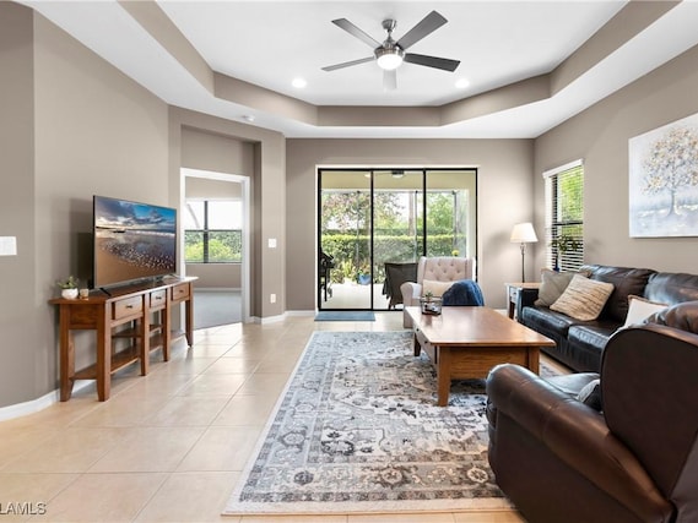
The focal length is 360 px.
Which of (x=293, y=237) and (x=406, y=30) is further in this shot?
(x=293, y=237)

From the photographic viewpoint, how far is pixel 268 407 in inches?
105

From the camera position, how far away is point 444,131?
5.55m

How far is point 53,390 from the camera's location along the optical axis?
278cm

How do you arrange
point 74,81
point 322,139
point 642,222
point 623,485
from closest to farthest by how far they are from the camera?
point 623,485, point 74,81, point 642,222, point 322,139

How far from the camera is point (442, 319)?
330cm

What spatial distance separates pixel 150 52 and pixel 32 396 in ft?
9.56

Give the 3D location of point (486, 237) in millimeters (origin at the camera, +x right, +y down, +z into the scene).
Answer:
(2283, -407, 5987)

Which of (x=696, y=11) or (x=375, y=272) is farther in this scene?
(x=375, y=272)

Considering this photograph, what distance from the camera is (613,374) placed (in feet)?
3.56

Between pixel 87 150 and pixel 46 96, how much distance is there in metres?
0.50

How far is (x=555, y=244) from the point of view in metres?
5.08

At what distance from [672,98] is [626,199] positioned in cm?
101

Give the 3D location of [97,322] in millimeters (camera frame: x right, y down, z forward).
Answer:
(-1880, 459, 2743)

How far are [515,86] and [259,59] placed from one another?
122 inches

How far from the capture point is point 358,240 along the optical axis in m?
6.37

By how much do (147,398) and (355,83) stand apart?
4.06m

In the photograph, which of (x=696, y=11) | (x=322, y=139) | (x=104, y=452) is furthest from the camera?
(x=322, y=139)

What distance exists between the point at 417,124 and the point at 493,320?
334 cm

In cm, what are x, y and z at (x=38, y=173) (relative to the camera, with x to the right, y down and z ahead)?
(-226, -65, 268)

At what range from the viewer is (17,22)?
2579 millimetres

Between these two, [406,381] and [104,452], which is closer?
[104,452]

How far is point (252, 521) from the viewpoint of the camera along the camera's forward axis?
158 cm
